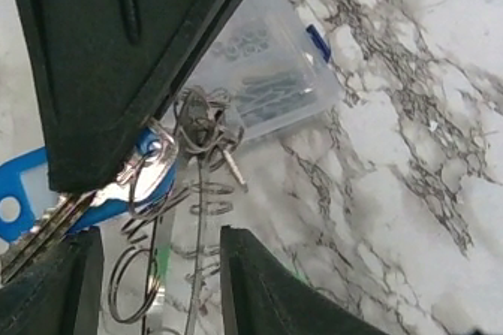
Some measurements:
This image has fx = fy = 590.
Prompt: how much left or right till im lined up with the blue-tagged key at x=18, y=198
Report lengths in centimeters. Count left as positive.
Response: 3.3

